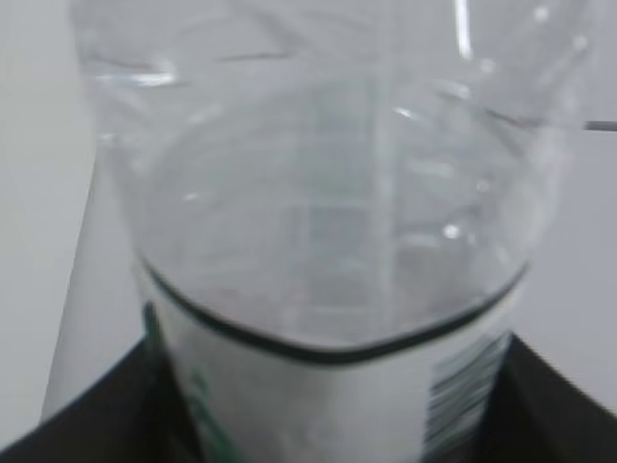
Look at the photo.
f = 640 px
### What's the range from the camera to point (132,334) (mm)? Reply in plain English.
The camera is separated from point (132,334) by 460 millimeters.

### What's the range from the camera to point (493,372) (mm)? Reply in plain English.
The camera is separated from point (493,372) by 91 millimeters.

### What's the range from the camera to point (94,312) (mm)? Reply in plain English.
The camera is separated from point (94,312) by 399 millimeters.

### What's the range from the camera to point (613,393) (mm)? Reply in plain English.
The camera is separated from point (613,393) by 356 millimeters.

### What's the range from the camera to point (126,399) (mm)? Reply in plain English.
The camera is separated from point (126,399) by 85 millimeters.

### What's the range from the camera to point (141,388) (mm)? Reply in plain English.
The camera is separated from point (141,388) by 88 millimeters.

